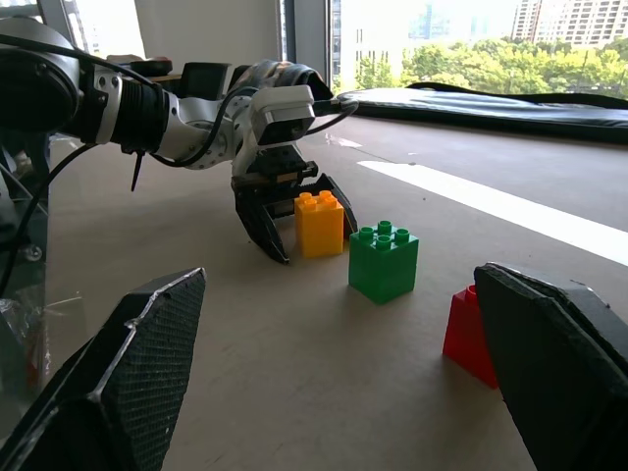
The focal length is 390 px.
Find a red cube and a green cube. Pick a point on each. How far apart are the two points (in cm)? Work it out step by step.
Red cube: at (465, 342), depth ≈ 18.8 cm
Green cube: at (385, 250), depth ≈ 22.8 cm
Offset in the image plane ≈ 5.4 cm
Depth offset = 22.8 − 18.8 = 4.0 cm
Total distance = √(offset in the image plane² + depth offset²) = √(5.4² + 4.0²) = 6.7 cm
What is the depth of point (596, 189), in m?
0.392
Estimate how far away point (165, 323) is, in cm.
7.6
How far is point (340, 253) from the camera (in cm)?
30.0
